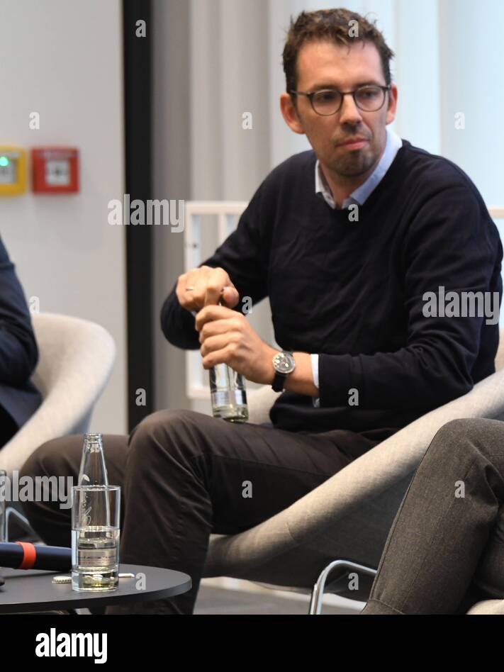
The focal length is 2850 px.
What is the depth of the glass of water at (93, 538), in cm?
402.1
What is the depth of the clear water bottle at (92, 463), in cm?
404.8
